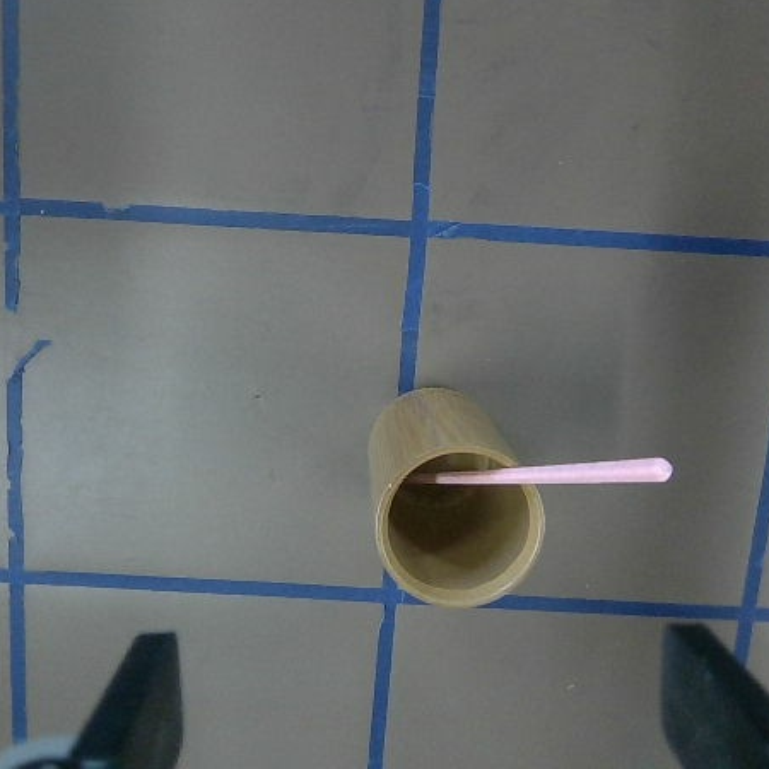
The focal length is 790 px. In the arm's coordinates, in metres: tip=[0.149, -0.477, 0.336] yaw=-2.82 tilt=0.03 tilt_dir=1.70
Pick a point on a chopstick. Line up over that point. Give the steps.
Chopstick: pixel (559, 474)
Spot straight below the gripper: (381, 386)
Offset right in the image ≈ 0.073 m
Offset up in the image ≈ -0.014 m
Image right, in the arm's axes = (cos(yaw), sin(yaw)) = (cos(-2.82), sin(-2.82)) = (-0.949, -0.316)
Image up, in the arm's axes = (-sin(yaw), cos(yaw)) = (0.316, -0.949)
Move = offset right × image right + offset up × image up = 0.073 × (-0.949, -0.316) + (-0.014) × (0.316, -0.949) = (-0.074, -0.010) m
Goal = tip + move = (0.149, -0.477) + (-0.074, -0.010) = (0.075, -0.487) m
Length of the move = √((-0.074)² + (-0.010)²) = 0.075 m
Lined up already (within 0.02 m)? 0.075 ≥ 0.02, so no
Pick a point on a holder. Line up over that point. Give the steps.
Holder: pixel (457, 522)
Spot straight below the gripper: (381, 386)
Offset right in the image ≈ 0.043 m
Offset up in the image ≈ -0.076 m
Image right, in the arm's axes = (cos(yaw), sin(yaw)) = (cos(-2.82), sin(-2.82)) = (-0.949, -0.316)
Image up, in the arm's axes = (-sin(yaw), cos(yaw)) = (0.316, -0.949)
Move = offset right × image right + offset up × image up = 0.043 × (-0.949, -0.316) + (-0.076) × (0.316, -0.949) = (-0.065, 0.059) m
Goal = tip + move = (0.149, -0.477) + (-0.065, 0.059) = (0.084, -0.418) m
Length of the move = √((-0.065)² + 0.059²) = 0.088 m
Lined up already (within 0.02 m)? 0.088 ≥ 0.02, so no
